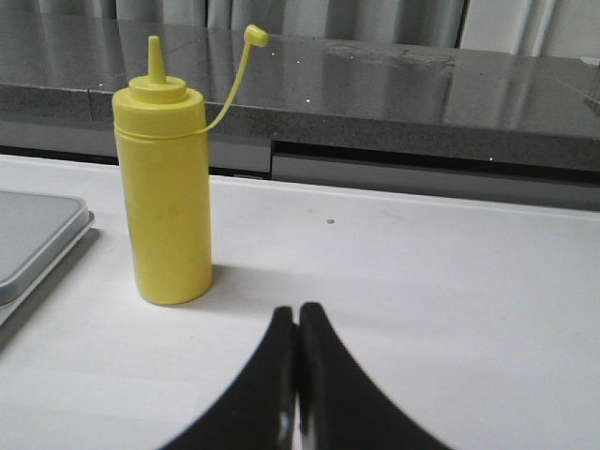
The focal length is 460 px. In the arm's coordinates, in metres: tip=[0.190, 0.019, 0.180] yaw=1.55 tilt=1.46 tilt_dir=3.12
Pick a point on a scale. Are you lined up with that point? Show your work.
Scale: pixel (42, 227)
Going straight down, the gripper lands: below the image
Error right in the image ≈ -0.217 m
Error up in the image ≈ 0.256 m
Image right, in the arm's axes = (cos(yaw), sin(yaw)) = (cos(1.55), sin(1.55)) = (0.021, 1.000)
Image up, in the arm's axes = (-sin(yaw), cos(yaw)) = (-1.000, 0.021)
Move = error right × image right + error up × image up = -0.217 × (0.021, 1.000) + 0.256 × (-1.000, 0.021) = (-0.261, -0.212) m
Goal = tip + move = (0.190, 0.019) + (-0.261, -0.212) = (-0.071, -0.193) m
Length of the move = √((-0.261)² + (-0.212)²) = 0.336 m
Lined up (within 0.02 m)? 0.336 ≥ 0.02, so no
